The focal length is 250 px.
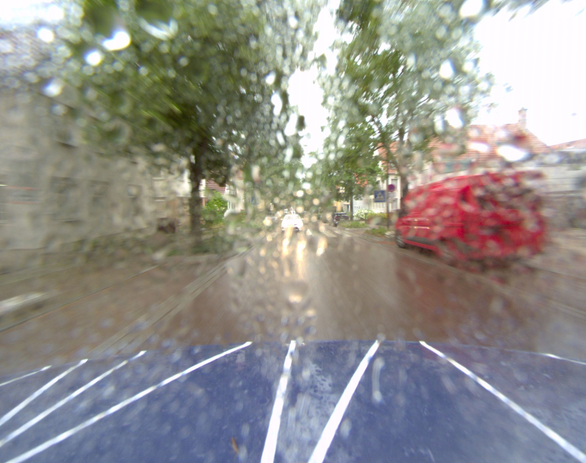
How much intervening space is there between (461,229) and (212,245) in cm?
853

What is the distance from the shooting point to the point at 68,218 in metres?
8.91

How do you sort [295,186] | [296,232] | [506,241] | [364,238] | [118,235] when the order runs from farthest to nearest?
1. [295,186]
2. [296,232]
3. [364,238]
4. [118,235]
5. [506,241]

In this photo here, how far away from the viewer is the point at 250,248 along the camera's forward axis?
1214 centimetres

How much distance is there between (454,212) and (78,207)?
1220cm

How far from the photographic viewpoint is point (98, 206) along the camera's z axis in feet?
34.5

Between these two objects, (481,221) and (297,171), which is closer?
(481,221)

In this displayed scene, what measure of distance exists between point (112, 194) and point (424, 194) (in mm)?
12340

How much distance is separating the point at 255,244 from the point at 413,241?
7.61 metres

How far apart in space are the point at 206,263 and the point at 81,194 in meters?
5.53

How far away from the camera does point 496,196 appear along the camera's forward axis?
690 centimetres

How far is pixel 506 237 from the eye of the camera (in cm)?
576

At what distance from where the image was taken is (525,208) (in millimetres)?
6116

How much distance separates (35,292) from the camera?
223 inches

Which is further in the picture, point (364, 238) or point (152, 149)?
point (364, 238)

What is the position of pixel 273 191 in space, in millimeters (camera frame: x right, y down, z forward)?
(-3066, -6444, 39119)

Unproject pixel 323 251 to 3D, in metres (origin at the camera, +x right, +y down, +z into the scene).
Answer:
(1.36, 0.84, 11.16)

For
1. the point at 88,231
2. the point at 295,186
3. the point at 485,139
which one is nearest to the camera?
the point at 88,231

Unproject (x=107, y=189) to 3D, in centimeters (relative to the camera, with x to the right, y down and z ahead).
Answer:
(-781, -178, 1048)

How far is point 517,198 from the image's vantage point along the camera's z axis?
6.20 m

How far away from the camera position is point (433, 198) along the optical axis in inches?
295

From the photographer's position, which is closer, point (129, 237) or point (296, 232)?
point (129, 237)

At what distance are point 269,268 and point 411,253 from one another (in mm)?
5973
